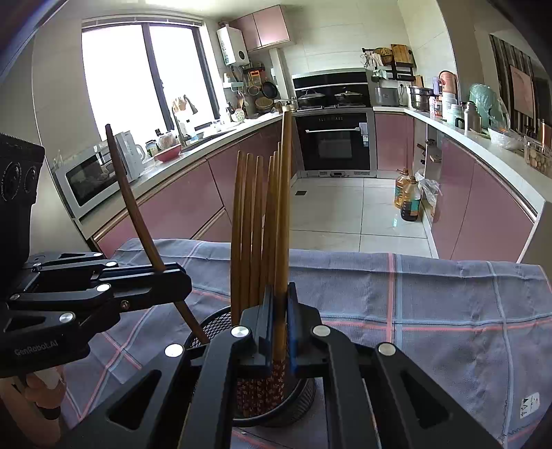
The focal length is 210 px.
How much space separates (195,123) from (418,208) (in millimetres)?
2067

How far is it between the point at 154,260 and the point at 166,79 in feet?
6.873

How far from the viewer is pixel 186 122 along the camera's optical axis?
4.720 feet

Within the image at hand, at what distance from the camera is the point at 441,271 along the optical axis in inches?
8.49

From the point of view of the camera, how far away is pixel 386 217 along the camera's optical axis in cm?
153.3

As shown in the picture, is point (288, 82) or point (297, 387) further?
point (288, 82)

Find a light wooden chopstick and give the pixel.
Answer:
(286, 207)

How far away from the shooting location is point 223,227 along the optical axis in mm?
1235

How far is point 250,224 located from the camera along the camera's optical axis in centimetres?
13.6

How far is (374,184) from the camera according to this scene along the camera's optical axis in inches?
78.20

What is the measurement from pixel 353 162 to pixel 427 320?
2224 millimetres

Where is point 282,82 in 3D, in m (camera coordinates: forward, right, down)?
(2.167, 0.063, -2.000)

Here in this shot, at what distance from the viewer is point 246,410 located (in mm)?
139

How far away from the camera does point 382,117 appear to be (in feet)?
5.396

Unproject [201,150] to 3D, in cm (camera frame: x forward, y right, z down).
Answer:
(100.5, -40.0, -46.8)

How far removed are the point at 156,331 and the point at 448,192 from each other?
1.266m

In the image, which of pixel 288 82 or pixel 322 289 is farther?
pixel 288 82

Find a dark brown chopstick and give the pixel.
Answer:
(132, 207)

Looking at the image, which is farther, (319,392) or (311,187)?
(311,187)
